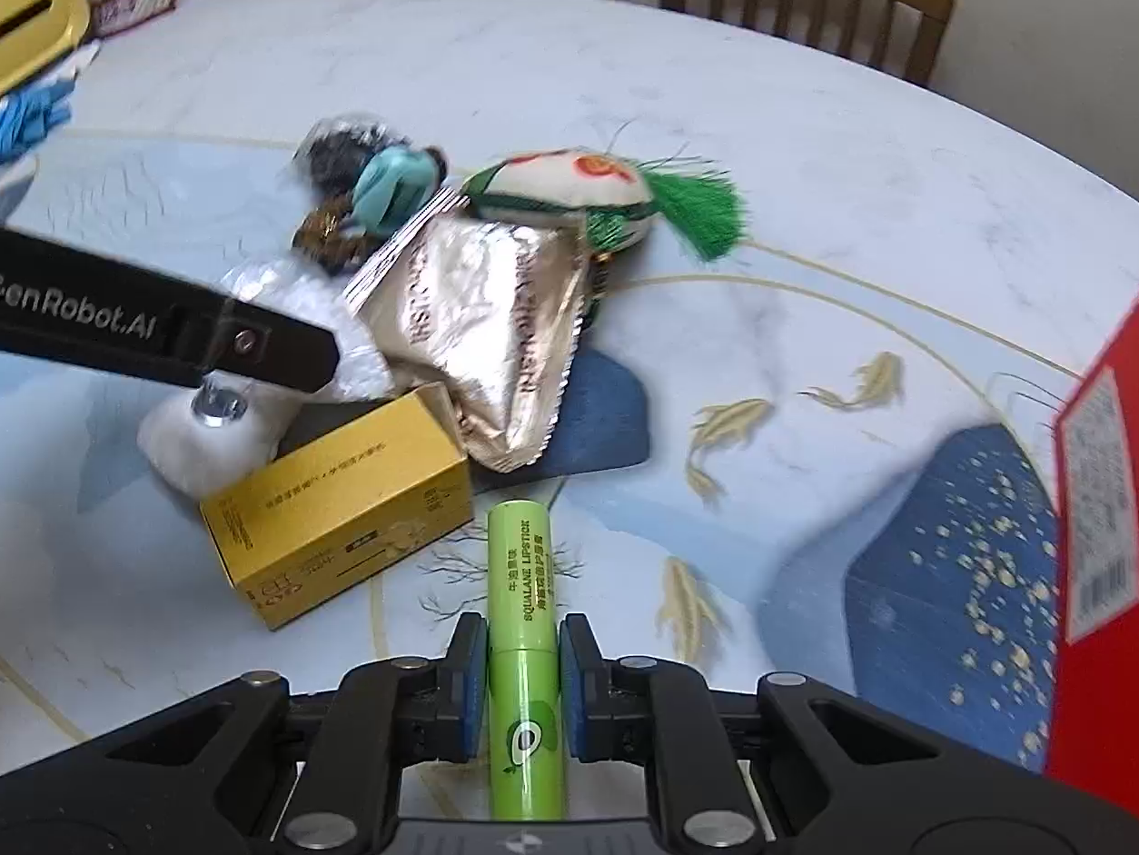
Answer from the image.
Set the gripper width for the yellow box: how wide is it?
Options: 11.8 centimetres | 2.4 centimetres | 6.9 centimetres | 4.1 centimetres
4.1 centimetres
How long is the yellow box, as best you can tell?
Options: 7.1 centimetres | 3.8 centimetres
7.1 centimetres
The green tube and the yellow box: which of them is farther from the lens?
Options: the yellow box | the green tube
the yellow box
